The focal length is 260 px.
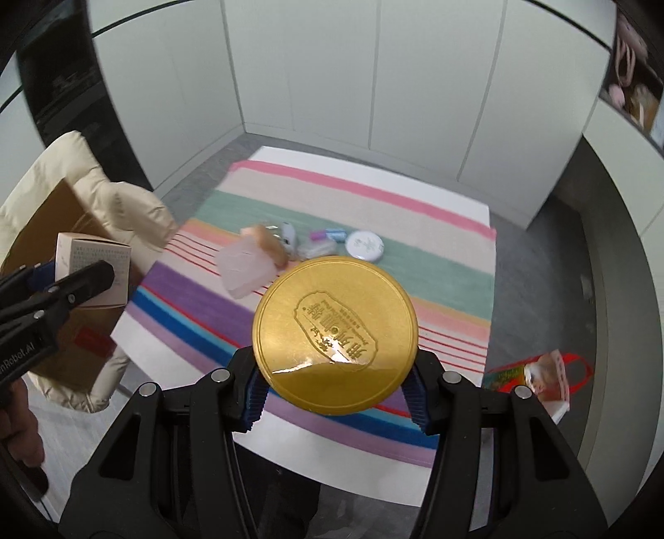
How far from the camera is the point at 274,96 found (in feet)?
3.898

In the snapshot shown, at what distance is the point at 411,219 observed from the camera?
430 mm

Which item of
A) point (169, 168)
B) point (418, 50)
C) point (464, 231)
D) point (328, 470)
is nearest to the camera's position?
point (328, 470)

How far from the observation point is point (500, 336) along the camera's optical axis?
75.2 cm

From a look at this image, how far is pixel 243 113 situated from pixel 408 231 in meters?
1.506

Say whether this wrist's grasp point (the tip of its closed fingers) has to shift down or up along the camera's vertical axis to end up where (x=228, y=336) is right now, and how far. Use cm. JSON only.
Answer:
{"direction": "down", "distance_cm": 6.4}

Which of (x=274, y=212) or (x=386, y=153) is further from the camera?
(x=386, y=153)

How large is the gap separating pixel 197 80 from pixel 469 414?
5.168ft

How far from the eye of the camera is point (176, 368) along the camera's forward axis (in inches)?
11.23

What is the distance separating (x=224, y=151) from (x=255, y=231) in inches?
53.58

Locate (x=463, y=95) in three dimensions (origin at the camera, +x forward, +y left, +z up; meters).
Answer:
(0.747, -0.509, 0.649)

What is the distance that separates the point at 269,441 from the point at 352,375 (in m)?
0.255

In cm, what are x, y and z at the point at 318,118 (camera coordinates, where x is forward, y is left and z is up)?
(119.1, 7.3, 74.7)

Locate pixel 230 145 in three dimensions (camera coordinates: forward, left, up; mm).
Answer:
(1429, 657, 746)

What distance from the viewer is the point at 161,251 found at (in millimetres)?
455

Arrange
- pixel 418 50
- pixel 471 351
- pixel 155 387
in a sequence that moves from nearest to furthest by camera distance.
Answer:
pixel 155 387
pixel 471 351
pixel 418 50

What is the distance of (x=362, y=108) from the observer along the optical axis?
103.3cm

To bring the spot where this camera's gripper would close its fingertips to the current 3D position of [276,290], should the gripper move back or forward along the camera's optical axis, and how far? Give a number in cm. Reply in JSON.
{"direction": "back", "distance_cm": 3.7}

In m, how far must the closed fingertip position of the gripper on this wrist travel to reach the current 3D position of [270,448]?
0.226

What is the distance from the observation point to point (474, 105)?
0.756 metres

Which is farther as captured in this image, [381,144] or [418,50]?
[381,144]

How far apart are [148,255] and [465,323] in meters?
0.610

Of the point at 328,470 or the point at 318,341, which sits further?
the point at 328,470

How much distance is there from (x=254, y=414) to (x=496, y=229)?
1.258 meters

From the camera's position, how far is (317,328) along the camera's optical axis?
8.4 cm

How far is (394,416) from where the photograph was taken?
25.8cm

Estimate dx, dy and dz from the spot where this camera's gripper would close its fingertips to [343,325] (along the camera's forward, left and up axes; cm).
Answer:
(-4.6, -0.3, 1.5)
